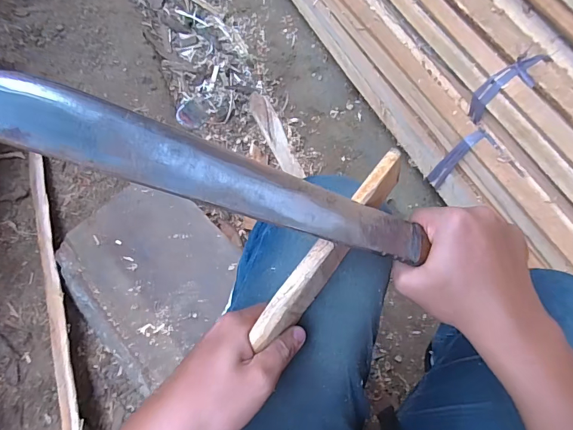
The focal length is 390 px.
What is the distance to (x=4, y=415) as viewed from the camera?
76.0cm

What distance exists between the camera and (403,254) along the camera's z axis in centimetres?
27.7

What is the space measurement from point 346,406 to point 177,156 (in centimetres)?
27.6

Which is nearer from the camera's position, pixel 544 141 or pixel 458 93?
pixel 544 141

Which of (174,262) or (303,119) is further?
(303,119)

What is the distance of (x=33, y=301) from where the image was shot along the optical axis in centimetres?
85.3

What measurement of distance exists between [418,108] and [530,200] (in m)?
0.285

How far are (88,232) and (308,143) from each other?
589mm

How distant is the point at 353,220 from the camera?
0.270 metres

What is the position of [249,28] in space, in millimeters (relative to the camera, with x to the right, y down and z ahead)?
(-115, -584, 1211)

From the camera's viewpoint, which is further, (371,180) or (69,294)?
(69,294)

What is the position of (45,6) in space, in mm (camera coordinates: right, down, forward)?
(-764, -660, 1224)

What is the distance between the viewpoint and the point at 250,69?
3.854 ft

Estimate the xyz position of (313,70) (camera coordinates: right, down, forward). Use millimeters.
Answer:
(76, -403, 1079)

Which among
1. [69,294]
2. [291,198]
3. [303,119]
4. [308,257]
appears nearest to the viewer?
[291,198]

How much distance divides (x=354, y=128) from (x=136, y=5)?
0.854m

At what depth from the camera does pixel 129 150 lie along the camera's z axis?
0.217m

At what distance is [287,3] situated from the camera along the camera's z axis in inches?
44.99

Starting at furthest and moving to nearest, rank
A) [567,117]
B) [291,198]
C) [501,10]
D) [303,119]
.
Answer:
1. [303,119]
2. [501,10]
3. [567,117]
4. [291,198]

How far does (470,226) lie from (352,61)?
2.489 feet

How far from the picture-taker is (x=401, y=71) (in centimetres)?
81.7

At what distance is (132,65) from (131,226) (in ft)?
1.828

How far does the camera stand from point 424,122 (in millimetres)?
806
